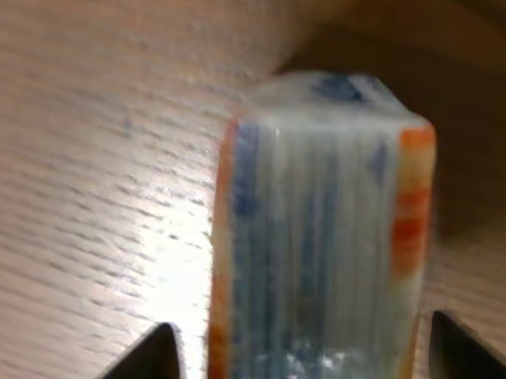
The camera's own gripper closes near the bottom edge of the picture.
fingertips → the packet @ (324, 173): 4.9 cm
